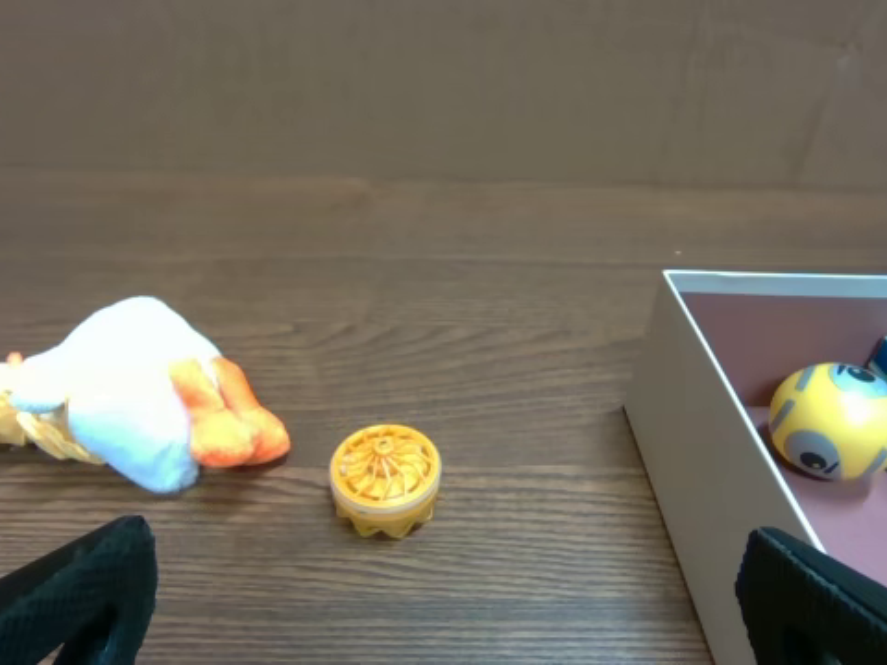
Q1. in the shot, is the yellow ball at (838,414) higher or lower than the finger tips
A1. Higher.

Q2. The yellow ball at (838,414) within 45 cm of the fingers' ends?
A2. Yes.

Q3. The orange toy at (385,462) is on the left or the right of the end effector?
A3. left

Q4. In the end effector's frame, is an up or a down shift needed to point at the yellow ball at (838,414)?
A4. down

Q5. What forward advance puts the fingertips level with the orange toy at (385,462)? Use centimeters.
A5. 15.3

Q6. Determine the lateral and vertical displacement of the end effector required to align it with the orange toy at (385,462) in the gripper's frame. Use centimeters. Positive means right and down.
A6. [-3.0, 10.3]

